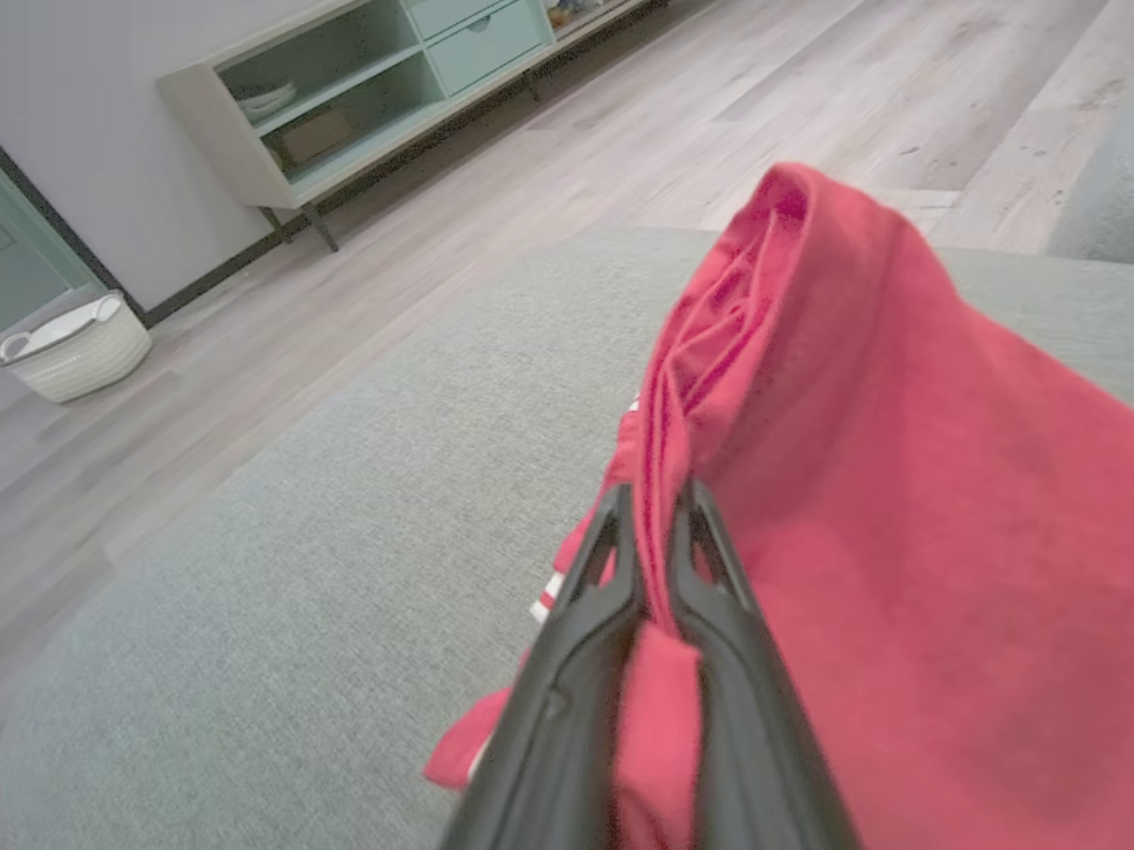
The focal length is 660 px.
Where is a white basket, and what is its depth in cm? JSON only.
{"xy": [77, 347], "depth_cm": 161.4}
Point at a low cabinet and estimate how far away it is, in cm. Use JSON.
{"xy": [393, 63], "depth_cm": 179.4}
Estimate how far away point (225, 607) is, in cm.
30.3
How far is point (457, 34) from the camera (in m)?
1.862
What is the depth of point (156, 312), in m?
1.851
